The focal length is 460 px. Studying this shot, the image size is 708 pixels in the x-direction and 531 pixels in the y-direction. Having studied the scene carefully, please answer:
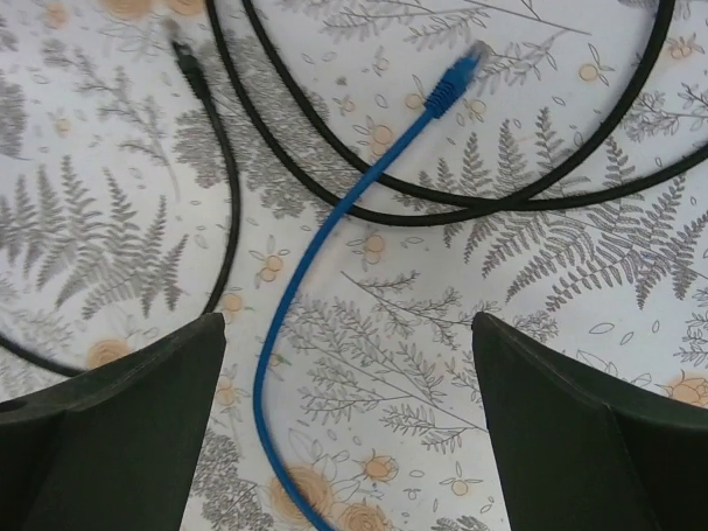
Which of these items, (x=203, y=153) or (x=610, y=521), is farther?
(x=203, y=153)

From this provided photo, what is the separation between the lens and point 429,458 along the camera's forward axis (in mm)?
266

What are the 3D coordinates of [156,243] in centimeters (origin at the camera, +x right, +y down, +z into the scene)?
(-12.2, -1.4, 28.3)

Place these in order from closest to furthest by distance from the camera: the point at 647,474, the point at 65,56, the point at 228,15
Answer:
the point at 647,474, the point at 228,15, the point at 65,56

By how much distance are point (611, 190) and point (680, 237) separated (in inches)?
1.68

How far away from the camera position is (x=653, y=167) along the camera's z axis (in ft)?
0.751

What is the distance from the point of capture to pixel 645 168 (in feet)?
0.753

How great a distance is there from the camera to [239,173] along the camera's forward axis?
0.268 m

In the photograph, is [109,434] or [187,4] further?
[187,4]

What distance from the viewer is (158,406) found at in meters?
0.099

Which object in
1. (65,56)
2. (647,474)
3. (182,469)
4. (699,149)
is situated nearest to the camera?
(647,474)

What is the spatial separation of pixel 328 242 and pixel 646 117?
17.6 centimetres

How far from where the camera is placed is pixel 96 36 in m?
0.276

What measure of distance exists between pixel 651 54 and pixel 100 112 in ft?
0.997

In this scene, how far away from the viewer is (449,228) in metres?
0.250

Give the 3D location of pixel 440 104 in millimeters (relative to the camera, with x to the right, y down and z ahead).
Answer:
(44, -82, 232)

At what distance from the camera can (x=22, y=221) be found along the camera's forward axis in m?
0.299

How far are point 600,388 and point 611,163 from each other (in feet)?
0.604

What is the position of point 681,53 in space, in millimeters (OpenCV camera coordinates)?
(160, -103, 221)

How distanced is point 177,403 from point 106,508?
0.105 feet

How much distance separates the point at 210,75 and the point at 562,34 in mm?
193

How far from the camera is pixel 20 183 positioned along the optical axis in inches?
11.67

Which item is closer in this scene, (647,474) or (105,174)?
(647,474)
